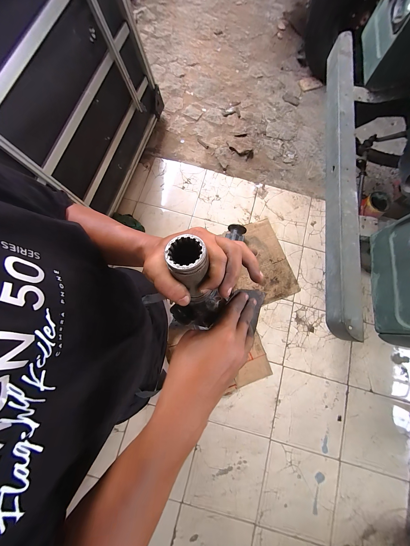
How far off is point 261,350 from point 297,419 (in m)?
0.418

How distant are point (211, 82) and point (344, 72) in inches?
46.11

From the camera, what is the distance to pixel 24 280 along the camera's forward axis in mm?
163

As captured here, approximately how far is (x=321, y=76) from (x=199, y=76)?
103.7 centimetres

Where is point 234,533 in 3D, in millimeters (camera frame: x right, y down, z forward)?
(150, 1335, 1027)

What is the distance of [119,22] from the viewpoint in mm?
1008

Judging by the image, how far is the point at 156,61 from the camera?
5.510ft

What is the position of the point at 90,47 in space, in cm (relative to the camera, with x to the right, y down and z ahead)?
(-52.0, -102.1, 90.9)

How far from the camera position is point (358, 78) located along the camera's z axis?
140.6 centimetres

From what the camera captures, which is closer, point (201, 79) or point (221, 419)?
point (221, 419)

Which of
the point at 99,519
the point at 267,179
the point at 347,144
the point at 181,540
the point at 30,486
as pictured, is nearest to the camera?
the point at 30,486

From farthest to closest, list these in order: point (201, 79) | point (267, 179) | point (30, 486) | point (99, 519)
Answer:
point (201, 79), point (267, 179), point (99, 519), point (30, 486)

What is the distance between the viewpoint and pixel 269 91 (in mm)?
1707

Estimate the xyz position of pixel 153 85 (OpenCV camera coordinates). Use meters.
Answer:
(-0.355, -1.304, 1.397)

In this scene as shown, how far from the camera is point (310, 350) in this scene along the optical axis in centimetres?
124.9

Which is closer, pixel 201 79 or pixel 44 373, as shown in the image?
pixel 44 373

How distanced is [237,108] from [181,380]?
211.1cm

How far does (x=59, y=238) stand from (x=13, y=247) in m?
0.047

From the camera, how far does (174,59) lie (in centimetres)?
174.6

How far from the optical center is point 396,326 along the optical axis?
617 mm

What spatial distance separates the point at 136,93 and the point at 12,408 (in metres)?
1.652

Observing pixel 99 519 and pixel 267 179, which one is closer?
pixel 99 519

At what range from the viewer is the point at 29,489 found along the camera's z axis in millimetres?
146
